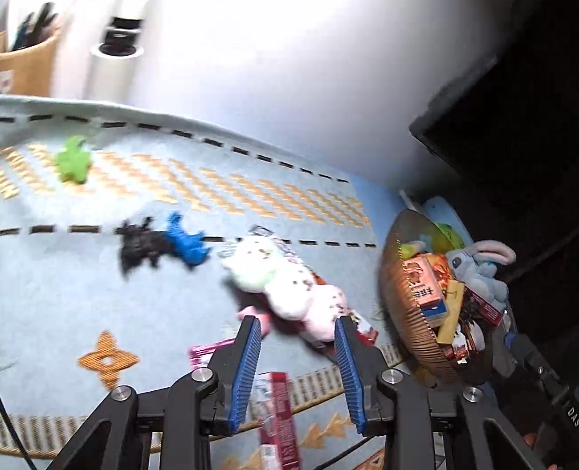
Find the distance between the yellow stick seen at (450, 314) and the camera. Give it in millimetres. Digits only.
282
Find the distance between the black toy seen at (138, 247) and the camera. Give it in millimetres. Digits only.
204
Find the distance between the red snack packet seen at (283, 443) and the camera. Give it in millimetres. Digits only.
170
Find the distance between the green toy seen at (74, 165) and the camera. Give it in millimetres. Digits only.
186
